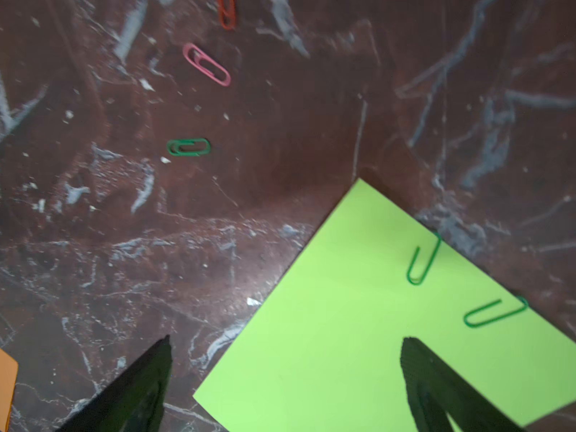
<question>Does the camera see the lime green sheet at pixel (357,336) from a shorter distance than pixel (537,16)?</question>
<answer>No.</answer>
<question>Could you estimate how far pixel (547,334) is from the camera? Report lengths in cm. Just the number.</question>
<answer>12.1</answer>
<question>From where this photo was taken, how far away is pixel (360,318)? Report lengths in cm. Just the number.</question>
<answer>14.4</answer>
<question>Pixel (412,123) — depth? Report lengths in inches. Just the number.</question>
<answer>4.4</answer>
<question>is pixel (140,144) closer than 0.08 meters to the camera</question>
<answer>No.</answer>
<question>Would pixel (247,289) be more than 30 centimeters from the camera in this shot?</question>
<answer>No.</answer>
